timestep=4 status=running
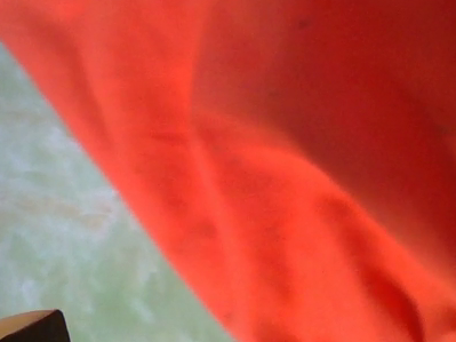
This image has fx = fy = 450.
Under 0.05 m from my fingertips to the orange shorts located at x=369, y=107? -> No.
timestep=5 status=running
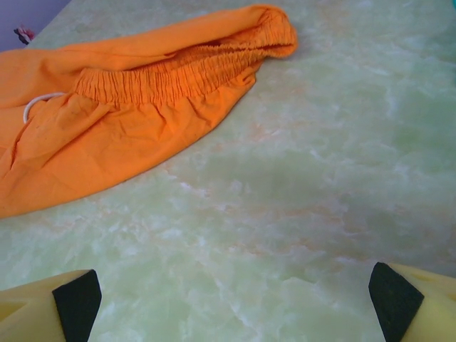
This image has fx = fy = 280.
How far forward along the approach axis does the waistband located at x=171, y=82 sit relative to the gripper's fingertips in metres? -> 0.294 m.
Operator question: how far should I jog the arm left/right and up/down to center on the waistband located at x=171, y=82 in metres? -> Left by 0.076 m, up by 0.028 m.
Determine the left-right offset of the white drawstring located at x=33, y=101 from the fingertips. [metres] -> Left by 0.269 m.
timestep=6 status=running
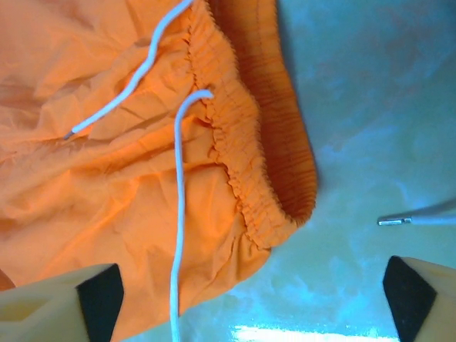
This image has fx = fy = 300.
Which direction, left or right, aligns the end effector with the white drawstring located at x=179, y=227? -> Left.
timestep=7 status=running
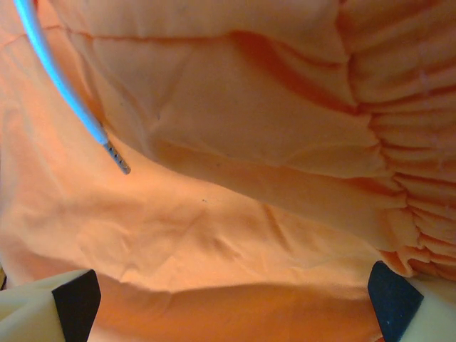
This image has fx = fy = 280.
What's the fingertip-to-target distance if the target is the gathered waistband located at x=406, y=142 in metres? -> 0.065 m.
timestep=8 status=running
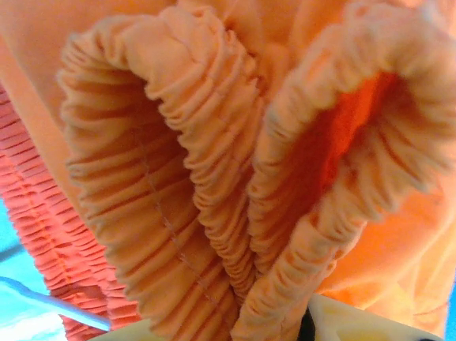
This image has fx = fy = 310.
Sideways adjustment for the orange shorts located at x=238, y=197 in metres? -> Left by 0.005 m.
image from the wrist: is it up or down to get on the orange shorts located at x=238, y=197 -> Up.
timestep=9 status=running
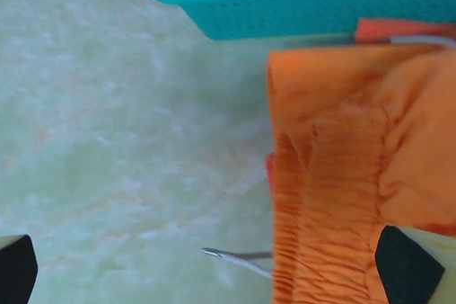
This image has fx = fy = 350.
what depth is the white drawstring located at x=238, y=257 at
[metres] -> 0.286 m.
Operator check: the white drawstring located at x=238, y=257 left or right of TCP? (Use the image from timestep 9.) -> Right.
